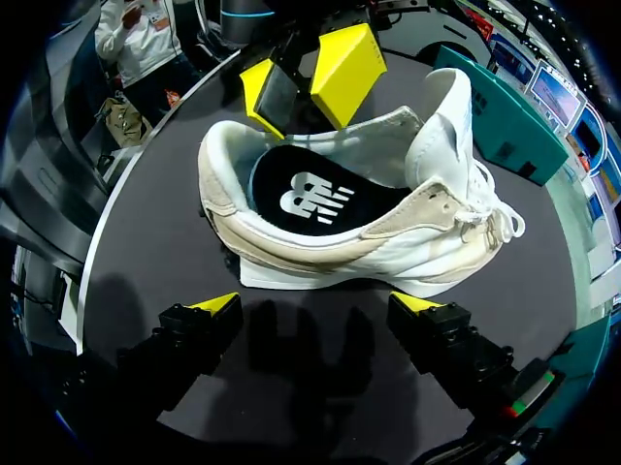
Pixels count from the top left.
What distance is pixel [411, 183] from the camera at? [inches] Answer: About 3.3in
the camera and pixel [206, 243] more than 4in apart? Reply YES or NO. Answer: YES
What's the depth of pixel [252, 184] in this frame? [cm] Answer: About 10.7cm
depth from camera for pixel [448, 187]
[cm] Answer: About 7.9cm
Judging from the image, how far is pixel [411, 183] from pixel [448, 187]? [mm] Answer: About 19mm
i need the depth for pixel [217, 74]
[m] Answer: About 0.401m
